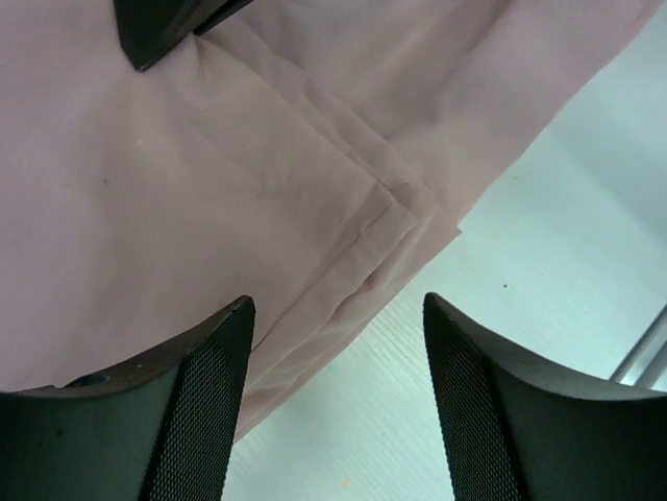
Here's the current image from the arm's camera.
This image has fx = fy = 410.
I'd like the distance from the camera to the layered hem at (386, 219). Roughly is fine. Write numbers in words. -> twenty-one centimetres
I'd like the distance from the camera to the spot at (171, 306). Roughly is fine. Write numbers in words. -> twenty centimetres
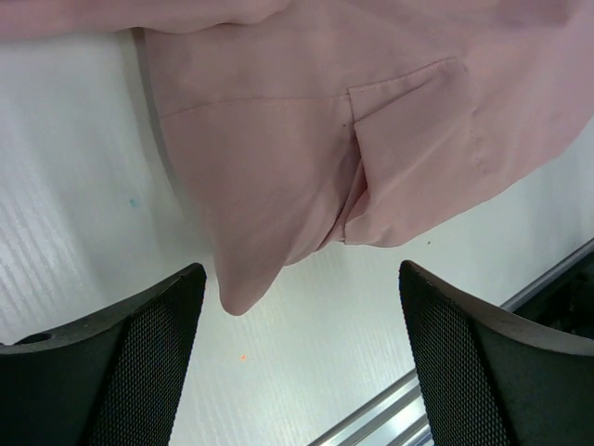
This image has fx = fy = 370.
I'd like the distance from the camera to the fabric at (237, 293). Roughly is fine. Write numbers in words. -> seventeen centimetres
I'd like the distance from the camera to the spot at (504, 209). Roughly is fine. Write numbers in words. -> thirty-two centimetres
